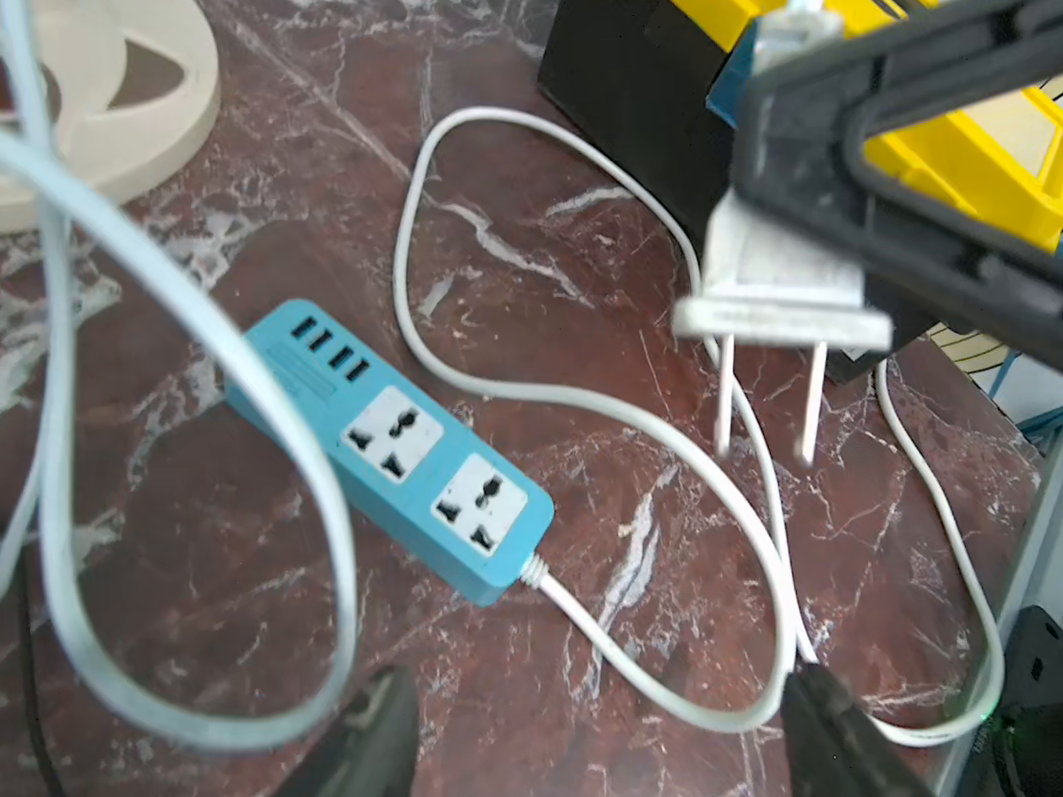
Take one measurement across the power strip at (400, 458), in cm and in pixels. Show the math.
True span ≈ 15.8 cm
Edge pixels: (246, 333), (526, 560)
Span in pixels = √((526 − 246)² + (560 − 333)²) = 360 px
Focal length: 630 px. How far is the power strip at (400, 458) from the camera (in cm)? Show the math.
Depth = focal length × true span ÷ span in pixels = 630 × 15.8 ÷ 360 = 27.6 cm
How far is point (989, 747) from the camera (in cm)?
35.2
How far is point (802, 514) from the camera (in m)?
0.397
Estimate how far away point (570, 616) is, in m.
0.308
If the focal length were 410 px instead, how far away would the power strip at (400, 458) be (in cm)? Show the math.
Depth = focal length × true span ÷ span in pixels = 410 × 15.8 ÷ 360 = 18.0 cm
